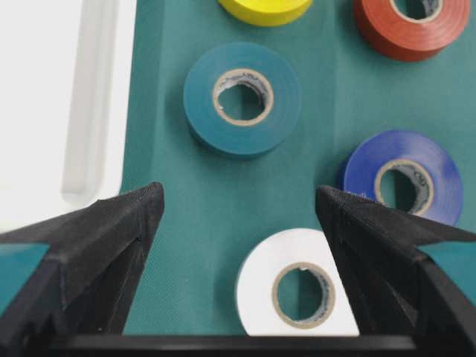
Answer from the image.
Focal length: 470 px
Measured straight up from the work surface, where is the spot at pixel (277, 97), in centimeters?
It's 1.7 cm up.
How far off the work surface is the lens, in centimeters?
It's 28.9 cm up.
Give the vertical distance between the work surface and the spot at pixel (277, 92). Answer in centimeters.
It's 1.7 cm up.
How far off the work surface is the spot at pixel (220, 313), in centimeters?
Its height is 0.0 cm.
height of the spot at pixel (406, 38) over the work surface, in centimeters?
Its height is 1.9 cm.
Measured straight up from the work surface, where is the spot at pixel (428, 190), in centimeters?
Its height is 1.7 cm.
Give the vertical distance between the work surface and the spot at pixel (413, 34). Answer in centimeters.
It's 1.9 cm up.
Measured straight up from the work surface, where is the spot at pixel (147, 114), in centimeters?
Its height is 0.0 cm.
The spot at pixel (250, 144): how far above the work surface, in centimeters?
It's 1.7 cm up.
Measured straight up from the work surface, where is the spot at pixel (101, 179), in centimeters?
It's 3.8 cm up.
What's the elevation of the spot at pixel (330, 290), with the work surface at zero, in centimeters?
Its height is 1.6 cm.
